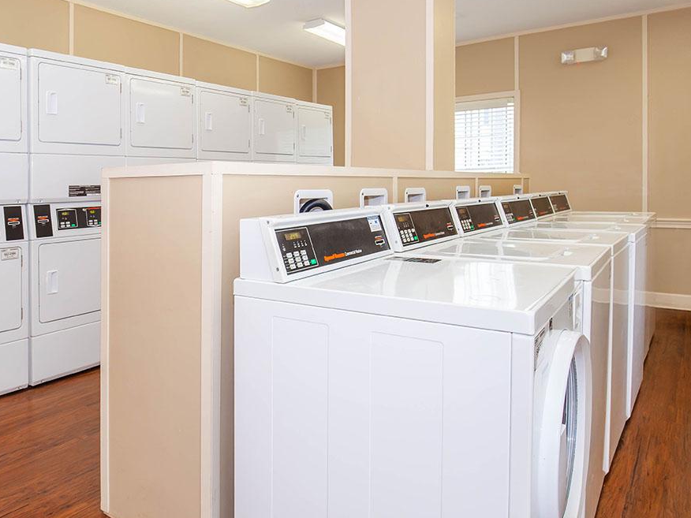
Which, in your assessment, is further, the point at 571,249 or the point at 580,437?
the point at 571,249

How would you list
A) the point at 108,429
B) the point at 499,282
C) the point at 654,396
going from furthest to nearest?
the point at 654,396, the point at 108,429, the point at 499,282

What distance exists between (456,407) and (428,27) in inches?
104

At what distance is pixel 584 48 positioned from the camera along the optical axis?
5.86 metres

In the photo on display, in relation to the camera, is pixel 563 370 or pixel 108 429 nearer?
pixel 563 370

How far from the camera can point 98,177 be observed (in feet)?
11.8

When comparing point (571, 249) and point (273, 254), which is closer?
point (273, 254)

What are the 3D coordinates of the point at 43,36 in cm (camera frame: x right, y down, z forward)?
(-251, -185, 449)

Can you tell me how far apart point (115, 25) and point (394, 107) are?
320cm

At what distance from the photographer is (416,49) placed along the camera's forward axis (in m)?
3.31

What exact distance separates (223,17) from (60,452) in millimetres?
4349

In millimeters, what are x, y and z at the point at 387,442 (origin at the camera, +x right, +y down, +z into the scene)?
(92, 408, 1273)

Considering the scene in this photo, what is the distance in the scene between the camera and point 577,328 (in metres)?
1.61

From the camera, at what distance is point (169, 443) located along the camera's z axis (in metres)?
1.79

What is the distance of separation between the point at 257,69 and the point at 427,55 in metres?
3.99

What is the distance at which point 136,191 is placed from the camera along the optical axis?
185 cm

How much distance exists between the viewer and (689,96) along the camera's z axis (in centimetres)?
546

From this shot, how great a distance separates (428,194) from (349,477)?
6.42 feet

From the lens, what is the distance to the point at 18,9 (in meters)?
4.30

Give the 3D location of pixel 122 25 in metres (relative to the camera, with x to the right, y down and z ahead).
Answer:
(-2.10, -2.20, 5.13)

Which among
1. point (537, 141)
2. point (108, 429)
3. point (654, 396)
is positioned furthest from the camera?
point (537, 141)

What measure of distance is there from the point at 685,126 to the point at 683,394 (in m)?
3.19

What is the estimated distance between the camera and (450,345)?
3.89 ft
